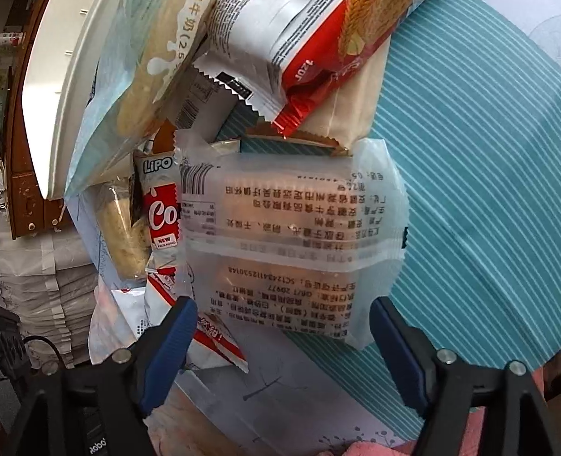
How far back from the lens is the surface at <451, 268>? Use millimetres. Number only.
108
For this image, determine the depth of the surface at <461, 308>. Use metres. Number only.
0.107
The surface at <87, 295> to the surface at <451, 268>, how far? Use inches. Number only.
68.2
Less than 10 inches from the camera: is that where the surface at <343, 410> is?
yes
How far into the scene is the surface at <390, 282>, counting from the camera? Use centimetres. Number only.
12.3
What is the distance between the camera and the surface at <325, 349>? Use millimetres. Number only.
150
